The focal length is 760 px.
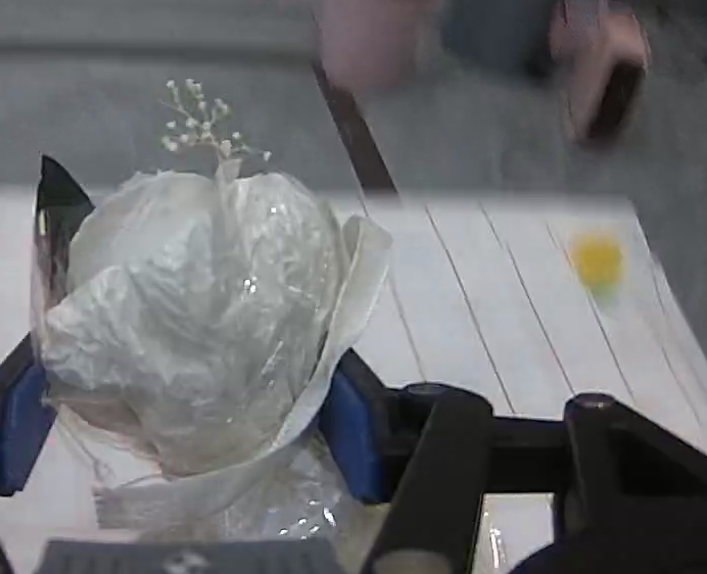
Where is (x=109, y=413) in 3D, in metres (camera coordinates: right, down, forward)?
(-0.036, 0.020, 0.112)

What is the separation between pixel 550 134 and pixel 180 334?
146.0cm

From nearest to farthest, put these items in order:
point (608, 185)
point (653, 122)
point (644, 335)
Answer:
point (644, 335) < point (608, 185) < point (653, 122)

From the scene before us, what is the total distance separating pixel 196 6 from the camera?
1.498 meters

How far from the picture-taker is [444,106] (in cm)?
144.7

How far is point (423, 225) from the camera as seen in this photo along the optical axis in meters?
0.528

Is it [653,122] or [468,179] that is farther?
[653,122]

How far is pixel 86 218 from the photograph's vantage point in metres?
0.115

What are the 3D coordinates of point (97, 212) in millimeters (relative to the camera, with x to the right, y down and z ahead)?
(-40, -11, 116)

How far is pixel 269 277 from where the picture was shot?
0.387ft

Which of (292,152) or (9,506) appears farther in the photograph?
(292,152)

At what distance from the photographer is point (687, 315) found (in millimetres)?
1202

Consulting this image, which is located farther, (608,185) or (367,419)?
(608,185)

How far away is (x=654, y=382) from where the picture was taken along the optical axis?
0.481 metres

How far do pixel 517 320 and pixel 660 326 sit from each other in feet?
0.408

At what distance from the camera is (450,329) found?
46.8 centimetres

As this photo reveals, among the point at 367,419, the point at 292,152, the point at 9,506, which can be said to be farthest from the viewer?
the point at 292,152

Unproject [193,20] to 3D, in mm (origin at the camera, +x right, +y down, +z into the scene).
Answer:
(-314, -535, 1459)

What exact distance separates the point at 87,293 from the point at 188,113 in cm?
119.0

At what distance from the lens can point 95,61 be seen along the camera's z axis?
1.283m

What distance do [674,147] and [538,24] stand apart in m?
0.410

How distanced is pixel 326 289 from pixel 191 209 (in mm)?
25

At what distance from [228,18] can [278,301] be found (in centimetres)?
149.6
